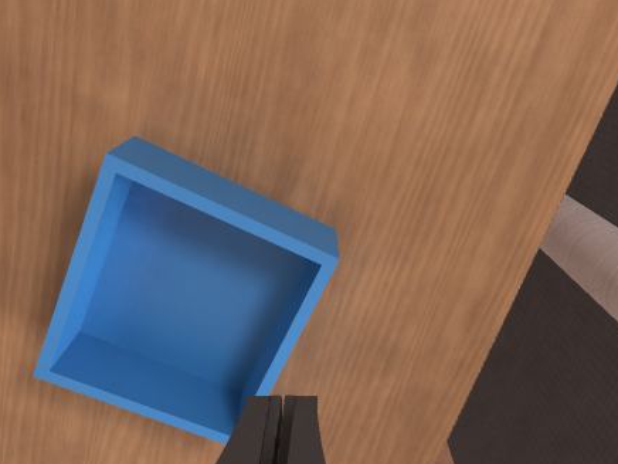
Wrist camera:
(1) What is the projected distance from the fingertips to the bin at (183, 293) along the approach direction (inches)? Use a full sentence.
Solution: Ignoring sideways offset, the bin at (183, 293) is ahead of the fingertips along the gripper's axis by 10in.
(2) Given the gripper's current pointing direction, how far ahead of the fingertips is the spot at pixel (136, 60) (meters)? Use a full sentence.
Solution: Counting only the direction the gripper points, the spot at pixel (136, 60) is ahead of the jaw tips by 0.27m.
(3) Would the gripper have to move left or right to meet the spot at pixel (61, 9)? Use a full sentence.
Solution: In this image, the spot at pixel (61, 9) sits on the gripper's left.
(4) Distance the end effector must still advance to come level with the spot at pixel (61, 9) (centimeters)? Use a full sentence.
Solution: The approach-axis offset between the TCP and the spot at pixel (61, 9) is 27cm.
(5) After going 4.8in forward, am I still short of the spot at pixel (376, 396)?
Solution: yes
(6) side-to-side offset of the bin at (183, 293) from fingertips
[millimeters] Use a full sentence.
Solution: The side-to-side move that centers the gripper on the bin at (183, 293) is 92mm to the left.
